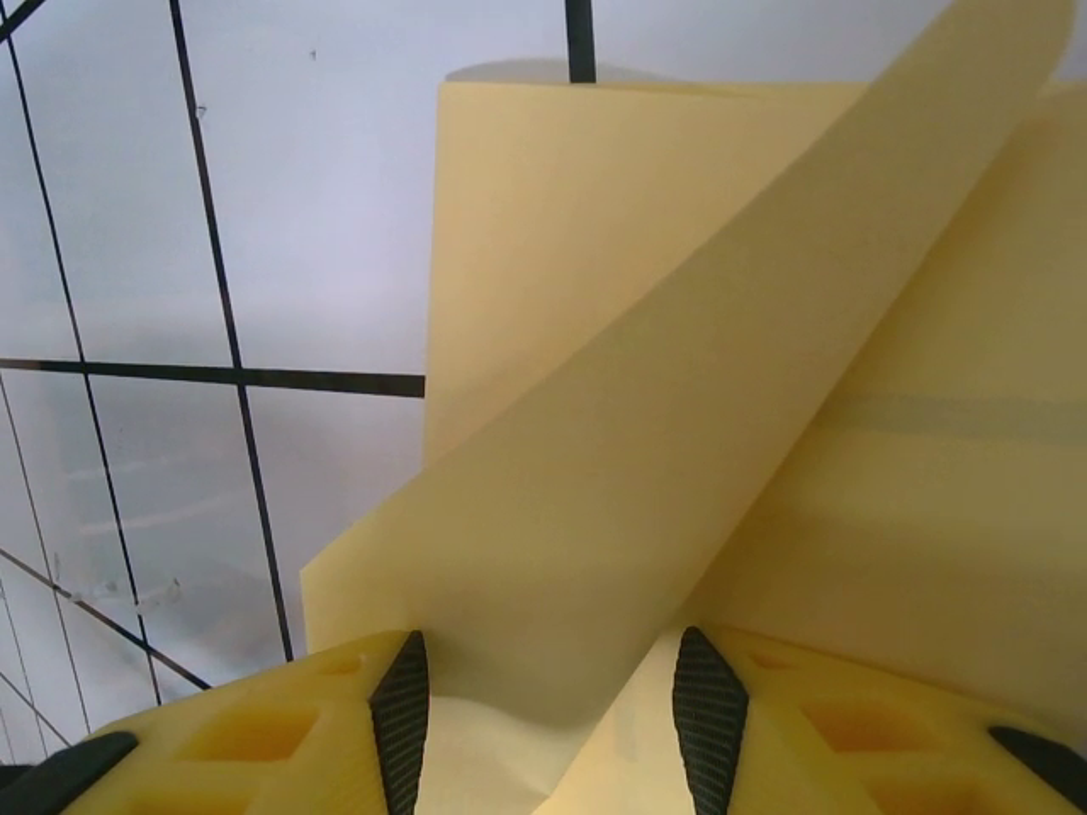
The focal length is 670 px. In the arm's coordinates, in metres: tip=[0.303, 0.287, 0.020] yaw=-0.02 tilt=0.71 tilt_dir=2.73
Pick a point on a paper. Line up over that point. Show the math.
Paper: at (540, 552)
Spot straight below the gripper: (560, 659)
Error right in the image ~ -0.002 m
Error up in the image ~ 0.016 m
Image right, in the arm's axes = (cos(yaw), sin(yaw)) = (cos(-0.02), sin(-0.02)) = (1.000, -0.020)
Image up, in the arm's axes = (-sin(yaw), cos(yaw)) = (0.020, 1.000)
Move = error right * image right + error up * image up = -0.002 * (1.000, -0.020) + 0.016 * (0.020, 1.000) = (-0.002, 0.016) m
Target = tip + move = (0.303, 0.287) + (-0.002, 0.016) = (0.301, 0.303) m
Distance to move = sqrt((-0.002)**2 + 0.016**2) = 0.016 m
Lined up before moving (within 0.02 m)? 0.016 < 0.02, so yes
